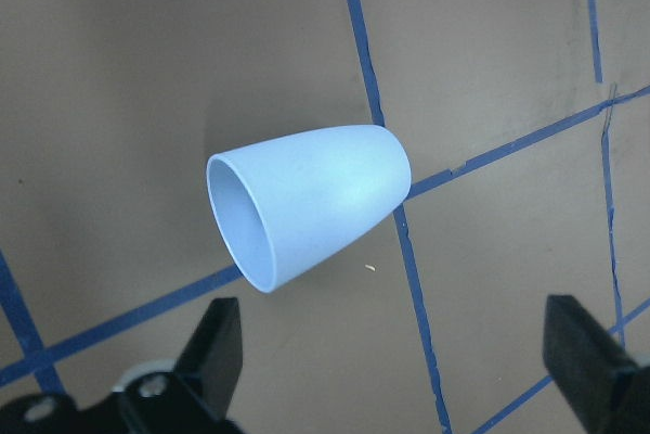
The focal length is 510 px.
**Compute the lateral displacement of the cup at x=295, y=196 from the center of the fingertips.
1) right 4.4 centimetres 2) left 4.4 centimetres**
2

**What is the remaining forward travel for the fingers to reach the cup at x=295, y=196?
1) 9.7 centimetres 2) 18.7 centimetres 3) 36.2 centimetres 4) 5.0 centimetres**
1

